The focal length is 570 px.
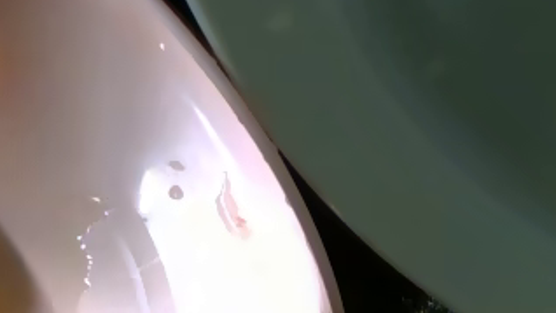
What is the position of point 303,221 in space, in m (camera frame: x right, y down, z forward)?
(0.005, 0.011, 0.096)

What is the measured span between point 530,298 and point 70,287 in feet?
0.281

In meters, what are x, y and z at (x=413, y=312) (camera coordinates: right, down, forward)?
(0.025, 0.028, 0.100)

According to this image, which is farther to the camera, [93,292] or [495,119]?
[93,292]

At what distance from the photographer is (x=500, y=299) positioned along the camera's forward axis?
0.088 meters

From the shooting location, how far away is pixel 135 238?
0.348 ft

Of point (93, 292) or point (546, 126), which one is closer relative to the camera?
point (546, 126)

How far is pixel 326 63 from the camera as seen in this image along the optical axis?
0.083m

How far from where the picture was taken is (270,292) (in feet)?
0.336

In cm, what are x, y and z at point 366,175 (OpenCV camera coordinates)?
(1.4, 0.3, 8.6)

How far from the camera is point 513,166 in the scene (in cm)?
8.5

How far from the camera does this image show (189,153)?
0.096 metres

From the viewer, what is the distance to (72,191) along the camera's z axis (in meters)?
0.105

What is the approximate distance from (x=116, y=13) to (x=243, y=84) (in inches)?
0.91

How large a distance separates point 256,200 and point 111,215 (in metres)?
0.028

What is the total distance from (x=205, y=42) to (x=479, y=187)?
0.047 meters

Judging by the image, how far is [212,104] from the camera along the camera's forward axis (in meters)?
0.092

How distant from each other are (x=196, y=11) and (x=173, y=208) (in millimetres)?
36

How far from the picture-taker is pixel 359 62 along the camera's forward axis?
0.083 metres

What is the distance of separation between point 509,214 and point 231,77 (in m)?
0.048
